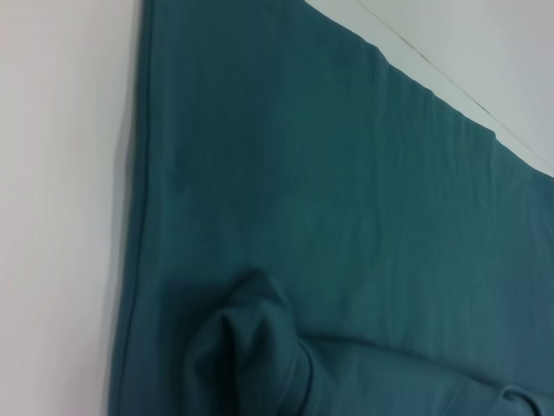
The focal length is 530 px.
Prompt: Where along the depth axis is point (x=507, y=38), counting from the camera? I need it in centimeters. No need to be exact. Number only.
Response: 64

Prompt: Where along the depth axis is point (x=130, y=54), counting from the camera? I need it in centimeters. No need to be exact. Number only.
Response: 24

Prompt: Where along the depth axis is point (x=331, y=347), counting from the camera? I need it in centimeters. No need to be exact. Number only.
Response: 28

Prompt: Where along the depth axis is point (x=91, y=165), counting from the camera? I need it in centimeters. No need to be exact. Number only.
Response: 21

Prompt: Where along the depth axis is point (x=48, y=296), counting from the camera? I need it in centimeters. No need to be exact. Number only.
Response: 19

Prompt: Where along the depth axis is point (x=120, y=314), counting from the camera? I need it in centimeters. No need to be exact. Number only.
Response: 21

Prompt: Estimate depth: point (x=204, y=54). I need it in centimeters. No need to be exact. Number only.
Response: 27

